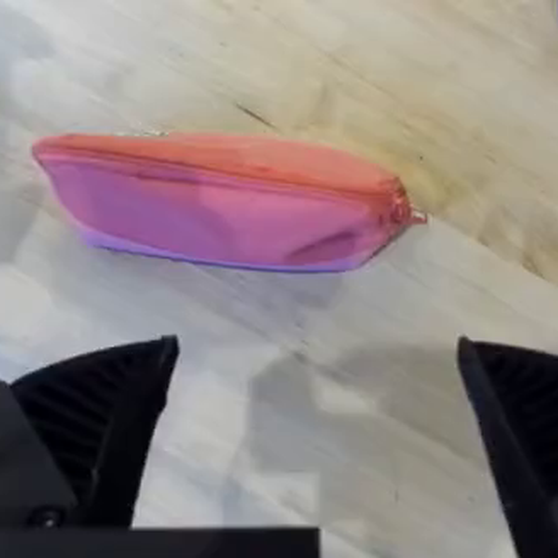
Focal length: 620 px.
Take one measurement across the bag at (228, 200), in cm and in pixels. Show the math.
True span ≈ 24.4 cm
Opposite edges: (53, 187), (425, 216)
Span in the image = √((425 - 53)² + (216 - 187)²) = 373 px
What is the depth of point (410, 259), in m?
0.44
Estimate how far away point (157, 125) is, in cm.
44.9
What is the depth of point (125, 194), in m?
0.36
